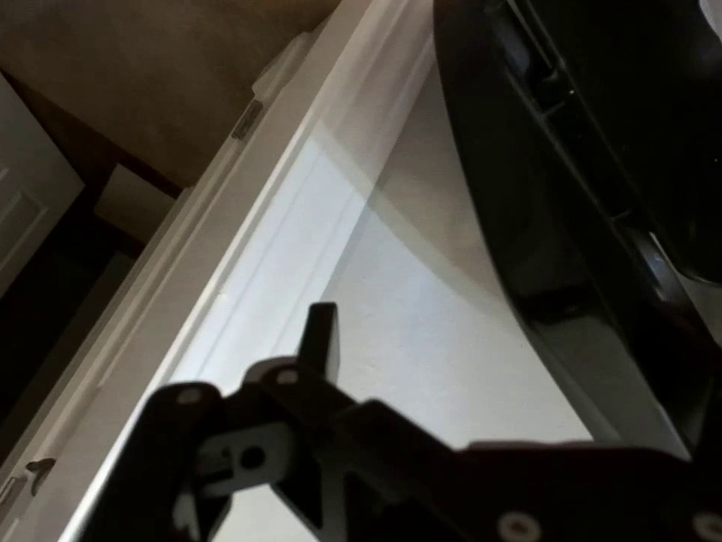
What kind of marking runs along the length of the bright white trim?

Thin straight lines run lengthwise along the trim.

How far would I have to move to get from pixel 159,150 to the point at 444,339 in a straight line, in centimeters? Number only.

151.2

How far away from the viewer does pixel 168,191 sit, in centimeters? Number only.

186.8

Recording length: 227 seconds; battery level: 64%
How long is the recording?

The recording is 227 seconds long.

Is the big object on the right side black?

Yes, it is black.

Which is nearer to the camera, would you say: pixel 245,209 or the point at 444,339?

pixel 245,209

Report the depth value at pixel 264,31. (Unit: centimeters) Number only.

116.5

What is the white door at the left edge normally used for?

It is used to close off or give access to a room or space.

